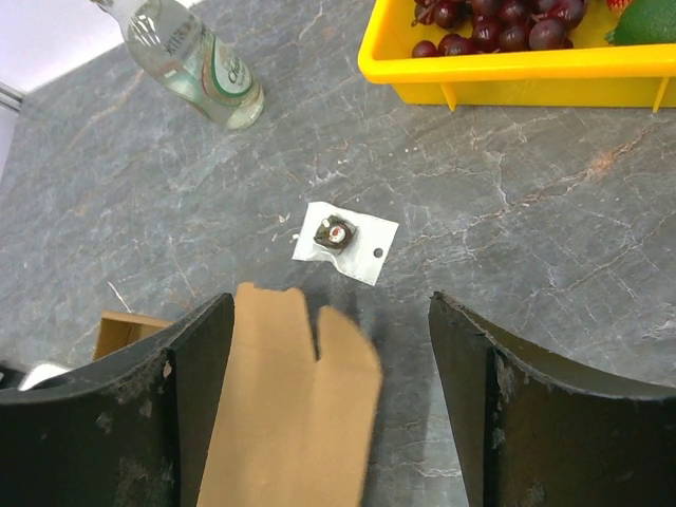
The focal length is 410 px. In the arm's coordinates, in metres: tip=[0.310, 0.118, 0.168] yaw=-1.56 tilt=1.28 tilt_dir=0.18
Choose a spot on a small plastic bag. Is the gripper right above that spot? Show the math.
Small plastic bag: at (360, 259)
Where the gripper would land: (442, 350)
Error right in the picture ≈ -0.055 m
Error up in the picture ≈ 0.073 m
Picture right, in the arm's axes = (cos(yaw), sin(yaw)) = (cos(-1.56), sin(-1.56)) = (0.011, -1.000)
Picture up, in the arm's axes = (-sin(yaw), cos(yaw)) = (1.000, 0.011)
Move = error right × picture right + error up × picture up = -0.055 × (0.011, -1.000) + 0.073 × (1.000, 0.011) = (0.072, 0.056) m
Goal = tip + move = (0.310, 0.118) + (0.072, 0.056) = (0.382, 0.174) m
Distance to move = √(0.072² + 0.056²) = 0.091 m
Lined up (within 0.02 m)? 0.091 ≥ 0.02, so no
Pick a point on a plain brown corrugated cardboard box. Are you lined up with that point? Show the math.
Plain brown corrugated cardboard box: at (289, 446)
Where the gripper would land: (442, 350)
Error right in the picture ≈ -0.111 m
Error up in the picture ≈ -0.062 m
Picture right, in the arm's axes = (cos(yaw), sin(yaw)) = (cos(-1.56), sin(-1.56)) = (0.011, -1.000)
Picture up, in the arm's axes = (-sin(yaw), cos(yaw)) = (1.000, 0.011)
Move = error right × picture right + error up × picture up = -0.111 × (0.011, -1.000) + (-0.062) × (1.000, 0.011) = (-0.063, 0.110) m
Goal = tip + move = (0.310, 0.118) + (-0.063, 0.110) = (0.247, 0.228) m
Distance to move = √((-0.063)² + 0.110²) = 0.127 m
Lined up (within 0.02 m)? 0.127 ≥ 0.02, so no
